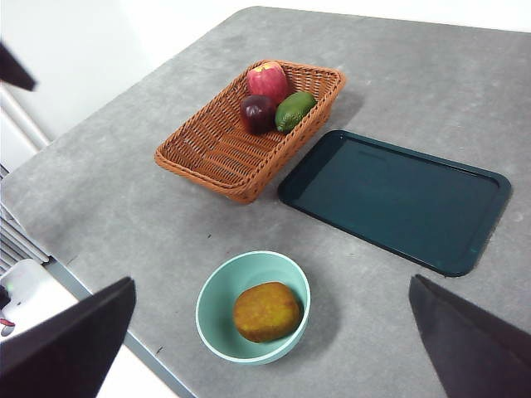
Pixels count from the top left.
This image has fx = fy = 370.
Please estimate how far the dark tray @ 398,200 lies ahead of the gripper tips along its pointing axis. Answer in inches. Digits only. 13.6
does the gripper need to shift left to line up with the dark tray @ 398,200 No
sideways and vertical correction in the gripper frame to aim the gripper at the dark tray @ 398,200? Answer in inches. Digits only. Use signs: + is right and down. [6.4, 4.2]
